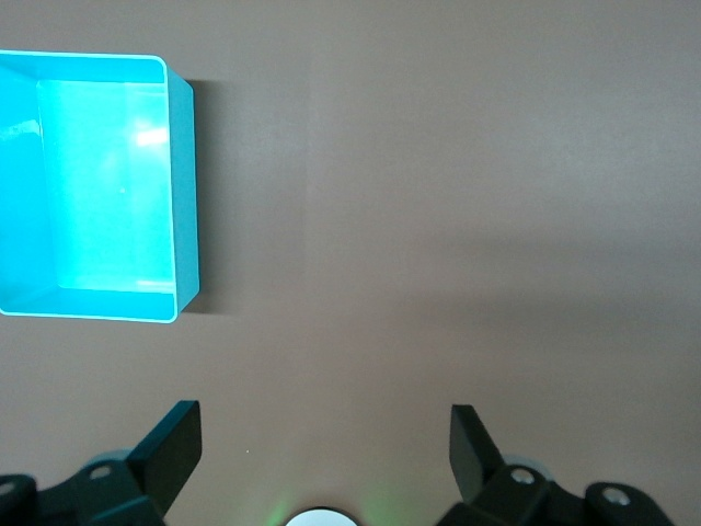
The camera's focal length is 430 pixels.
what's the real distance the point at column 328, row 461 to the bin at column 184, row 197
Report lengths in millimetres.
468 millimetres.
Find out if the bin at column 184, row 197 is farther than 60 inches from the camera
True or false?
False.
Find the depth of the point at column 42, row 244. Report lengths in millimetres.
621 millimetres.
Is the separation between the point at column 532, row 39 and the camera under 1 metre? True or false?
True.
